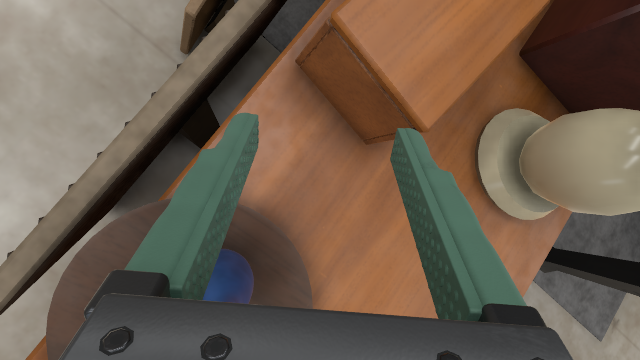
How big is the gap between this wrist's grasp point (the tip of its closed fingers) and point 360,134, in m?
0.194

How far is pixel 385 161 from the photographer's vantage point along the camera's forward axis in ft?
1.225

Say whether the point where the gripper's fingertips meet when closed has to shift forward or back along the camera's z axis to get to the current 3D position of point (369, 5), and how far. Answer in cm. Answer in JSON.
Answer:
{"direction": "forward", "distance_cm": 8.1}

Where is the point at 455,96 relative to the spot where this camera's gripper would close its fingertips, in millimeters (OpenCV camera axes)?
(100, -43, 104)

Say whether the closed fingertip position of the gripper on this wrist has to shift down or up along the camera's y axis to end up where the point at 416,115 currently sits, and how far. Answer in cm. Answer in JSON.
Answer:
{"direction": "up", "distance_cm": 2.7}

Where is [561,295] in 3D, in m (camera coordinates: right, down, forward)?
(0.919, 0.439, 1.357)

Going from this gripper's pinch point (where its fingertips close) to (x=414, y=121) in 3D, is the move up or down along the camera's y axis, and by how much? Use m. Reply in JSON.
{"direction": "up", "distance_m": 0.023}

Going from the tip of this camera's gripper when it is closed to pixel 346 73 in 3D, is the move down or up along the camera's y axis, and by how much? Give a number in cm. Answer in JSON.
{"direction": "up", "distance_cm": 6.5}

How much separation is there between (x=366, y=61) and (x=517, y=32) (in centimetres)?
13.6

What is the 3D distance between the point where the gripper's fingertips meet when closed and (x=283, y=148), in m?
0.178

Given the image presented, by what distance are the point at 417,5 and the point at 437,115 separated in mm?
81

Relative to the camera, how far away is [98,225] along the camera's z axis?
89.2cm

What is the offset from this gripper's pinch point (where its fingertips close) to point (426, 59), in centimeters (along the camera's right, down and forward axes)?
(7.5, -6.9, 9.5)

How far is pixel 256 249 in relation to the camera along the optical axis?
0.324 m

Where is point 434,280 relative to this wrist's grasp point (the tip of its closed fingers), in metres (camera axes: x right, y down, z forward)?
(0.030, 0.049, -0.065)

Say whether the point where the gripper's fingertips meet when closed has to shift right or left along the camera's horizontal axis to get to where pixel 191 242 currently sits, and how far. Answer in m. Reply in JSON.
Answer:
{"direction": "left", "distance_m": 0.035}

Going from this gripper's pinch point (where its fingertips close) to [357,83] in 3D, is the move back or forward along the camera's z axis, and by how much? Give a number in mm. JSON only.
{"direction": "forward", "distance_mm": 118}

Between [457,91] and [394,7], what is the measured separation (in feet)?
0.255

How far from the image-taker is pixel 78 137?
876 mm

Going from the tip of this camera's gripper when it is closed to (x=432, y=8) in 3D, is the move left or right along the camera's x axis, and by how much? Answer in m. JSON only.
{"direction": "right", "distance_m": 0.080}
